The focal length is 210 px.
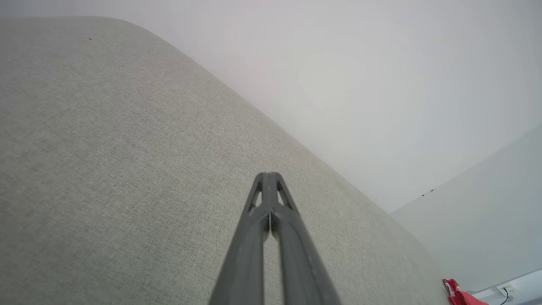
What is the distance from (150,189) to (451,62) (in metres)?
0.713

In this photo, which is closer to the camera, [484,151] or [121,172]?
[121,172]

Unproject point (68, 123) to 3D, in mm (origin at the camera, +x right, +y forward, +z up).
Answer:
(-179, 179, 18)

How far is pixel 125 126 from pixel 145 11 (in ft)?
1.569

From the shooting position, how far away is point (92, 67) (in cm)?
24.6

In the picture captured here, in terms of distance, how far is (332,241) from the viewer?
11.50 inches

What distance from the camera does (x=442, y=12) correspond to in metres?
0.455

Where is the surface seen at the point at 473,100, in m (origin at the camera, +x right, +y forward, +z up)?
(0.584, 0.572, 0.125)

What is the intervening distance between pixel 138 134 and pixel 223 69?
0.432 metres

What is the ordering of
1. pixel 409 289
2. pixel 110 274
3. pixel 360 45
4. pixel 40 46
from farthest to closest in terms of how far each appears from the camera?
pixel 360 45
pixel 409 289
pixel 40 46
pixel 110 274

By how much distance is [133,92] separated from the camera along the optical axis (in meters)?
0.255

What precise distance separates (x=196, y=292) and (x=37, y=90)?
0.231 meters

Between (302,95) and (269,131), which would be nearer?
(269,131)

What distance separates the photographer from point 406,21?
48.3 cm

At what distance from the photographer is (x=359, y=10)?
48.8 centimetres

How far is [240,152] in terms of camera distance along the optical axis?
0.974ft

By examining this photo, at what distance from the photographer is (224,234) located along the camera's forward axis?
0.660 ft

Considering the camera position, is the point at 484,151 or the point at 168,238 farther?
the point at 484,151

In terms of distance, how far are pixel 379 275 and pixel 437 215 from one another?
31.87 inches

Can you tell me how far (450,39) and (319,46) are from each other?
0.314m

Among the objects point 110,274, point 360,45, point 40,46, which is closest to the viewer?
point 110,274

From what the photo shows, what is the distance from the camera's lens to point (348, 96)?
1.996 feet

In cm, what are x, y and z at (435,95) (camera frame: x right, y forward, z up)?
(47.3, 58.3, 13.9)
